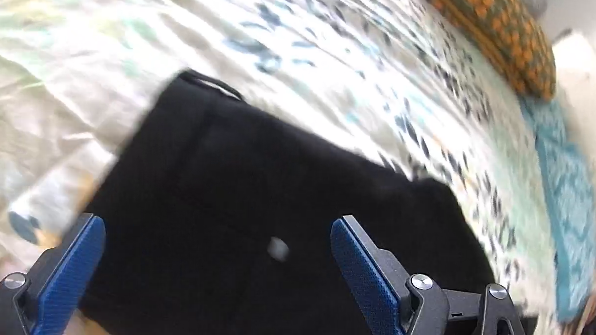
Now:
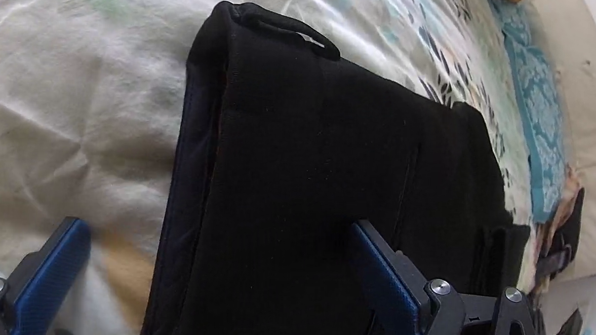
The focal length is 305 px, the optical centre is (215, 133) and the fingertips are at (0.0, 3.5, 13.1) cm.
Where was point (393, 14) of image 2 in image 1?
[360, 101]
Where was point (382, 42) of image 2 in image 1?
[337, 120]
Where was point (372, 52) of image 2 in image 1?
[319, 122]
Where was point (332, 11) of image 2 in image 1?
[291, 93]
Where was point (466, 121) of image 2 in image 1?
[420, 186]
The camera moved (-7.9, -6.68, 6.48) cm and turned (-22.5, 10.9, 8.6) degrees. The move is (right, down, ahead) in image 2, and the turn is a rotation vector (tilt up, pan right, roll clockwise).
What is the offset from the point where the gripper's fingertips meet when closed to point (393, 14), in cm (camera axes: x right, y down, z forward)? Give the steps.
Same point in image 1: (360, 101)
Lens distortion: too large to triangulate
Depth ≈ 23.7 cm
Right of the camera ≈ 16.9 cm
Down from the camera ≈ -11.3 cm
From the fingertips = (right, down, depth) − fingertips = (16.9, -11.3, 23.7) − (0.0, 3.5, 13.1) = (16.9, -14.8, 10.6) cm
Between the fingers? no
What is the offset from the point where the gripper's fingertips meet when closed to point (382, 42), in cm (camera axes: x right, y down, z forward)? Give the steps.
Same point in image 1: (337, 120)
Lens distortion: too large to triangulate
Depth ≈ 21.2 cm
Right of the camera ≈ 13.5 cm
Down from the camera ≈ -7.4 cm
From the fingertips = (right, down, depth) − fingertips = (13.5, -7.4, 21.2) − (0.0, 3.5, 13.1) = (13.5, -10.9, 8.1) cm
Between the fingers? no
